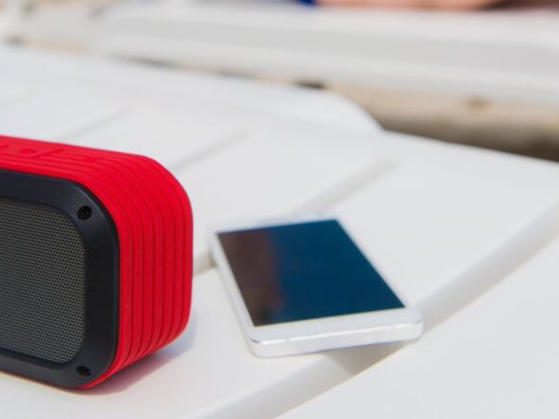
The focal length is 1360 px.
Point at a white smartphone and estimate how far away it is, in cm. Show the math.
Pixel: (307, 289)
Endpoints: (212, 251), (420, 333)
Span in the image = √((420 - 212)² + (333 - 251)²) = 224 px
Real span ≈ 11.0 cm
Depth = focal length · real span / span in the image = 1360 · 11.0 / 224 = 66.8 cm
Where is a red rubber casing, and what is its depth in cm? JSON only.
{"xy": [114, 186], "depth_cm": 56.6}
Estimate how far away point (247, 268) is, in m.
0.69
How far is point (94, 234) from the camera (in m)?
0.56
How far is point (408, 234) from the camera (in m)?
0.74
